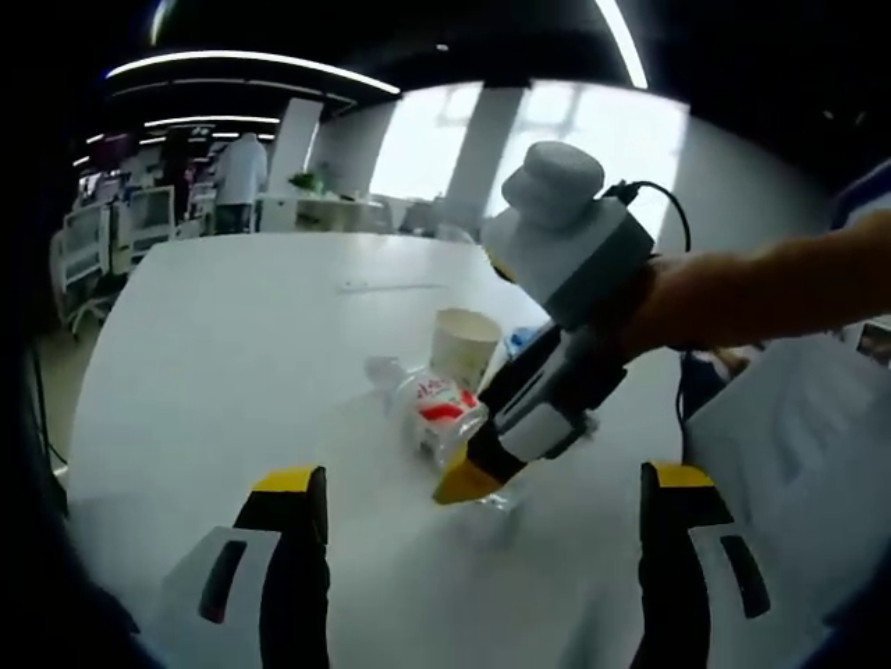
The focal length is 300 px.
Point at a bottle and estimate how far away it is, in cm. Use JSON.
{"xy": [437, 414], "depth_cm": 19.7}
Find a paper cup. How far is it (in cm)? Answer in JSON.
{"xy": [460, 361], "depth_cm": 26.2}
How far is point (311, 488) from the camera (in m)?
0.08
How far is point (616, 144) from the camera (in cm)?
203.0
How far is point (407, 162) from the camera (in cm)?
354.1
